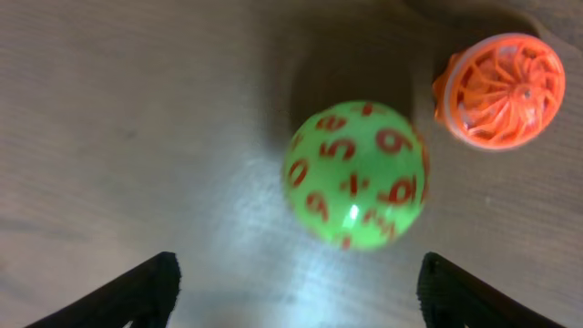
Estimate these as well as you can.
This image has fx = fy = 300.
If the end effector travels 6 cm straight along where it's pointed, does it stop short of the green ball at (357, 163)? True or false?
false

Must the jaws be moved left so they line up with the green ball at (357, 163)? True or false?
false

